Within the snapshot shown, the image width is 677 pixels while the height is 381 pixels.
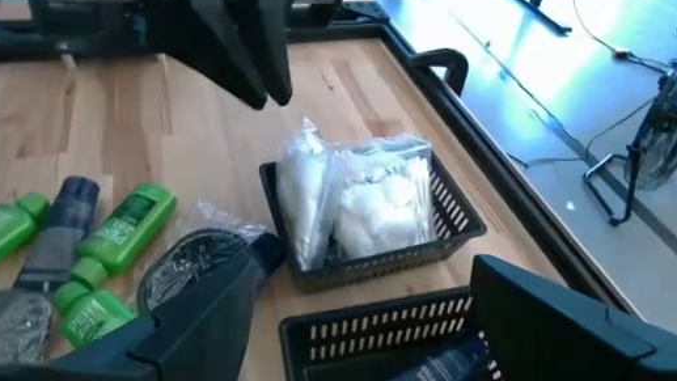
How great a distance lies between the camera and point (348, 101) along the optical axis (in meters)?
0.518

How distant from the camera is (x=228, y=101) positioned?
495 millimetres

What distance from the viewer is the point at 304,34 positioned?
0.599 meters

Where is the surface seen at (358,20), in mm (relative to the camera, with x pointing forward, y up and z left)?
(635, 252, -29)

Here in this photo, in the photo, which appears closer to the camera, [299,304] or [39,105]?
[299,304]

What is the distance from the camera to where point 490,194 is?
43.1 cm

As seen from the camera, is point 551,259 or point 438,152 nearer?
point 551,259

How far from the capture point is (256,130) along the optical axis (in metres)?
0.463

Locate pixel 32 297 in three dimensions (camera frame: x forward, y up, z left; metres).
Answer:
(0.292, -0.076, 0.217)

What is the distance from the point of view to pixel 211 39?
8.48 inches

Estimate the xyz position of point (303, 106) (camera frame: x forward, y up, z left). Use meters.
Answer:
(0.502, 0.098, 0.042)

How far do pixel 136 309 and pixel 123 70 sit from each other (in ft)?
1.110

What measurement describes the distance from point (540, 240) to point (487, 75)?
2.077 meters

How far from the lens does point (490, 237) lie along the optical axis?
1.281 ft

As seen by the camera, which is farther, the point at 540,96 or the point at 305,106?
the point at 540,96

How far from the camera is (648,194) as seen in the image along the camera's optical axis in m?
1.723

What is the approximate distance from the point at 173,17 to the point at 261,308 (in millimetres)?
206

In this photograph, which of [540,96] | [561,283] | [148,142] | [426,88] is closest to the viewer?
[561,283]

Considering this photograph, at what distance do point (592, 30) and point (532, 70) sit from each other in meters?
0.790

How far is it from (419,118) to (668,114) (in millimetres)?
1384

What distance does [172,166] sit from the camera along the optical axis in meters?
0.411

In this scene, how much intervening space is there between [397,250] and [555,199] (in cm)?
156.0

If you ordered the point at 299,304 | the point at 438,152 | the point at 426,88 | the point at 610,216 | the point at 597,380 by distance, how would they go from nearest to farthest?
the point at 597,380
the point at 299,304
the point at 438,152
the point at 426,88
the point at 610,216
